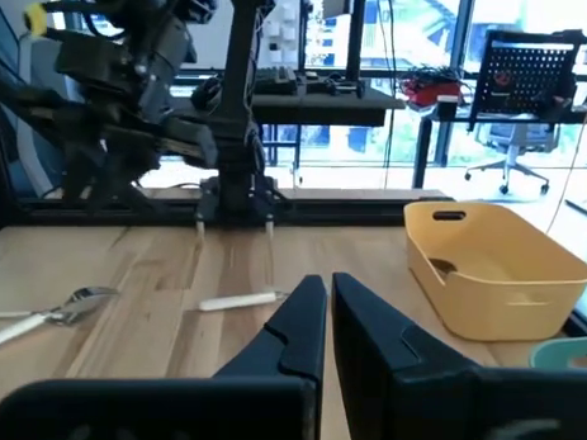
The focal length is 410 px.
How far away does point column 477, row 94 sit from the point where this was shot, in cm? 207.4
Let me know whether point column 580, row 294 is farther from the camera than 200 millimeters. Yes.
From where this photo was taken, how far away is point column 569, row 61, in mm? 2026
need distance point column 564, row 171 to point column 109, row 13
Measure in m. 4.023
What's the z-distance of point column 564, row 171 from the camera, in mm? 3514
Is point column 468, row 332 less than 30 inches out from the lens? Yes.
